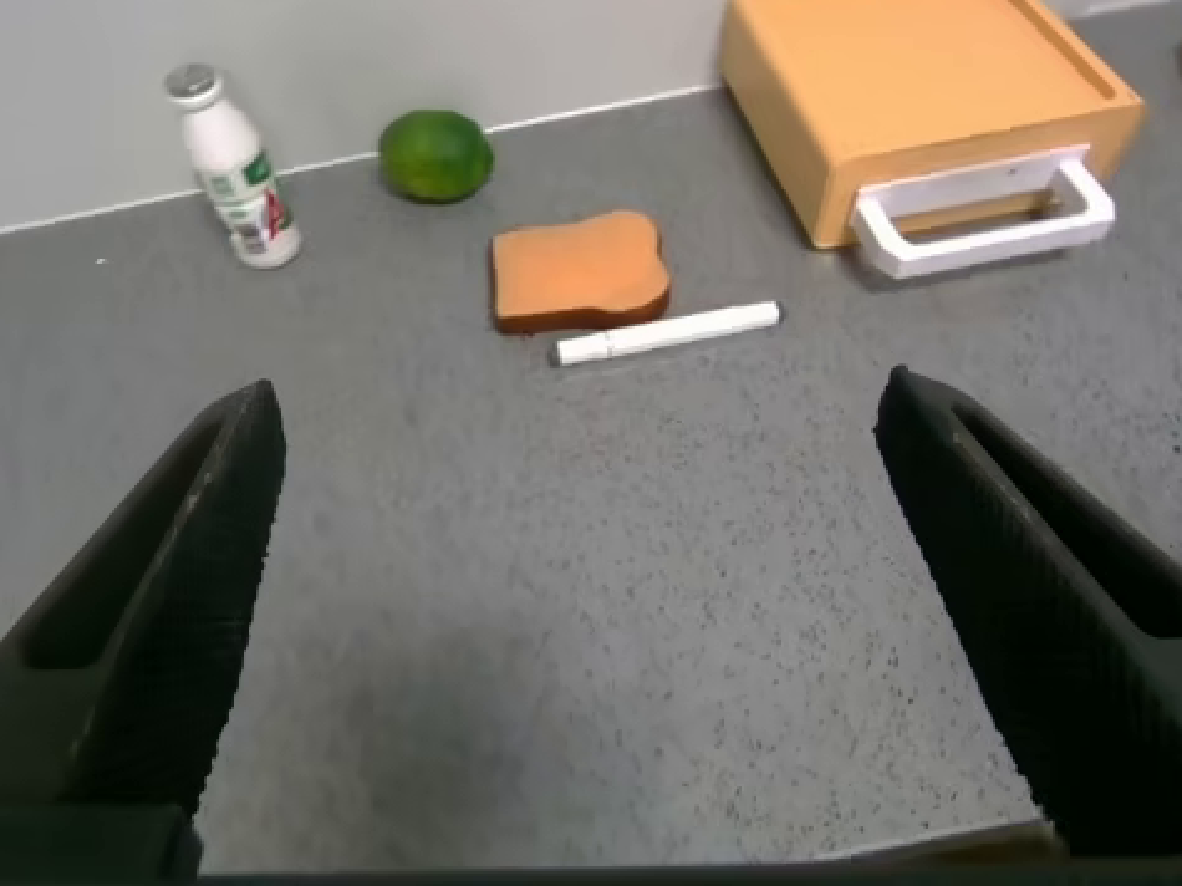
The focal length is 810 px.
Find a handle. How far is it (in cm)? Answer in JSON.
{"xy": [1056, 172], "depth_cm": 50.9}
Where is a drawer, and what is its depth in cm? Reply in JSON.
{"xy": [934, 105], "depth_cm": 51.0}
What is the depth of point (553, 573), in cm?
44.2
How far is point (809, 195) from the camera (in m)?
0.529
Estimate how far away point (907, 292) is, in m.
0.521
